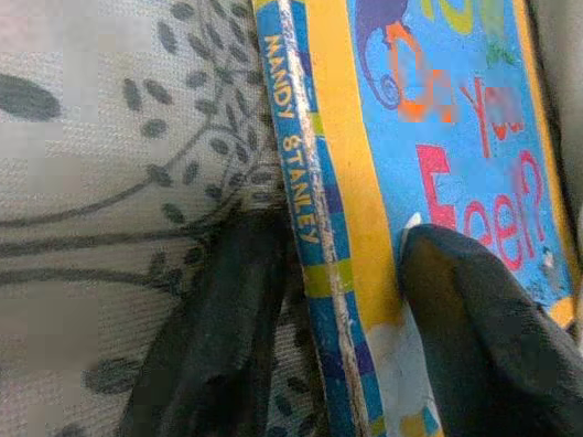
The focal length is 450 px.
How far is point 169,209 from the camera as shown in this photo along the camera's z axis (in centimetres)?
8.1

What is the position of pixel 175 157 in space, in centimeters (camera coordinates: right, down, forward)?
(-2.1, -1.1, 8.3)

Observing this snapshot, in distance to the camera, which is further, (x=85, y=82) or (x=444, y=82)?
(x=444, y=82)

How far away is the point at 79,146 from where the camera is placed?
0.238 ft

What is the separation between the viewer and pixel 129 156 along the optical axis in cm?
7.8

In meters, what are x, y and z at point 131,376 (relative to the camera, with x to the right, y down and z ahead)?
(-0.026, 0.025, 0.074)

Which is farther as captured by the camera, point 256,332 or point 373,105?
point 373,105

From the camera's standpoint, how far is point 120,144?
7.7 cm

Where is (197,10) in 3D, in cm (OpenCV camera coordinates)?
(-1.8, -4.1, 8.9)

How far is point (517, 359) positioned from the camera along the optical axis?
5.9 centimetres

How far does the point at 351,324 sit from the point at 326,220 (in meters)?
0.021

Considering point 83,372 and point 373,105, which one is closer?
point 83,372

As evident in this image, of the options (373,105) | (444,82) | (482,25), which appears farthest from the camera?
(482,25)

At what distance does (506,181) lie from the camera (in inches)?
6.70

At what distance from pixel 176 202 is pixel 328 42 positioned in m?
0.050

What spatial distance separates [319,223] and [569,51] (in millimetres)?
189

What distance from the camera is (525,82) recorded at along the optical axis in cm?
20.6

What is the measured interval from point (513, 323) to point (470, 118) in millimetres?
106

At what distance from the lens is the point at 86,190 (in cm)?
7.2

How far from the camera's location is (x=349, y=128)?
0.328ft

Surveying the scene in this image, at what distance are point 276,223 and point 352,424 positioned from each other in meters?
0.042

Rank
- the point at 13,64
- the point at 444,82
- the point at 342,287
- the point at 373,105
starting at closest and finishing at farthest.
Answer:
the point at 13,64 < the point at 342,287 < the point at 373,105 < the point at 444,82
